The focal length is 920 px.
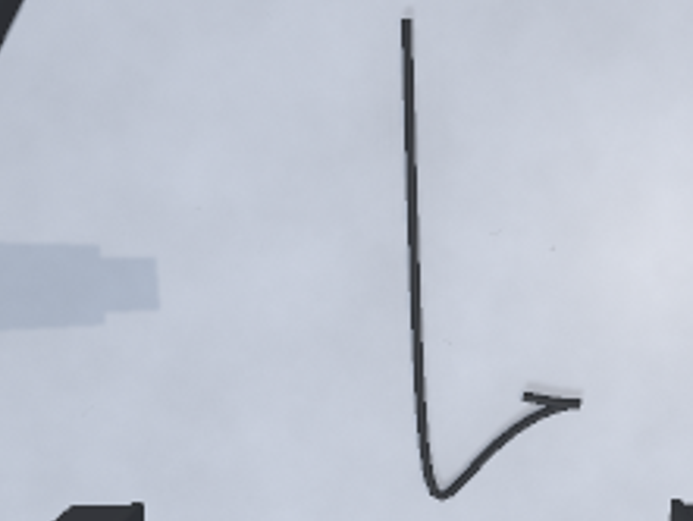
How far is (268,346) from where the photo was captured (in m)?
0.449

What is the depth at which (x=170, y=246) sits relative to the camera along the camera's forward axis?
45.0 cm

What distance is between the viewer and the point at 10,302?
45.8 cm

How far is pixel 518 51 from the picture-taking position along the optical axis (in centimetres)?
42.9

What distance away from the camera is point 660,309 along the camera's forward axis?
1.413ft

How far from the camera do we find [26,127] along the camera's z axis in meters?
0.452

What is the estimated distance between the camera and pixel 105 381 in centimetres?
45.7

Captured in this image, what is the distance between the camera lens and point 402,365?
0.444 meters
